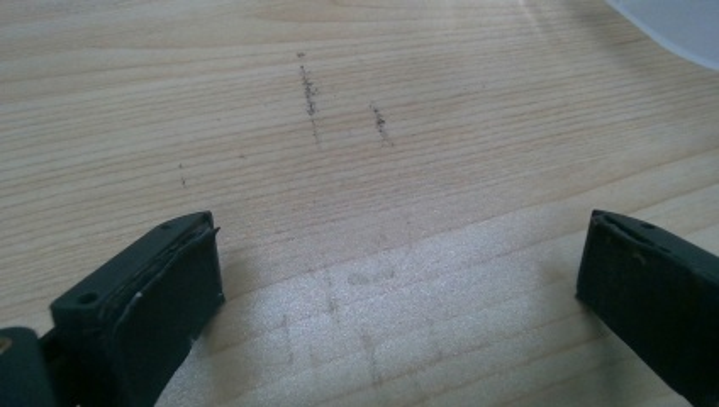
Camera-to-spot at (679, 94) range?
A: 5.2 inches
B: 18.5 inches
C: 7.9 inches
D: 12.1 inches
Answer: A: 5.2 inches
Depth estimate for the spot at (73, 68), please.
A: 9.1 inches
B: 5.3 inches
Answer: B: 5.3 inches
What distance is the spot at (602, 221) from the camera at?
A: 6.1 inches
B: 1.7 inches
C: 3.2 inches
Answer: C: 3.2 inches
